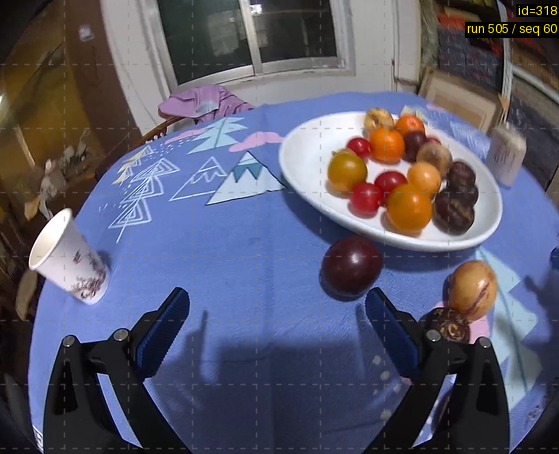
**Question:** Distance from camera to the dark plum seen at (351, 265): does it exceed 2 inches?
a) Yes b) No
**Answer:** a

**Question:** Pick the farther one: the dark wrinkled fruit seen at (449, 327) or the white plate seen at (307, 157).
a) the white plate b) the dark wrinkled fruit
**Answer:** a

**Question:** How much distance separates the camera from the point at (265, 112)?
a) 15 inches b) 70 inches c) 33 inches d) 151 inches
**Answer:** a

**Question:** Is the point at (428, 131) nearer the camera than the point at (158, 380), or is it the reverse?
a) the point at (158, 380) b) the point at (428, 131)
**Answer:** a

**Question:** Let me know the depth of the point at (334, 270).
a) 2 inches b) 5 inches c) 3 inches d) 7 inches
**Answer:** b

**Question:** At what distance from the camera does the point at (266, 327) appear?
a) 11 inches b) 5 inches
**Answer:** b

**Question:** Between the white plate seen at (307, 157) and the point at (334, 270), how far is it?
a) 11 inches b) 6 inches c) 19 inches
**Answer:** b

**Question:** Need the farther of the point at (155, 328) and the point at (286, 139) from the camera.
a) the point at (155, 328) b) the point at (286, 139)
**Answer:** b

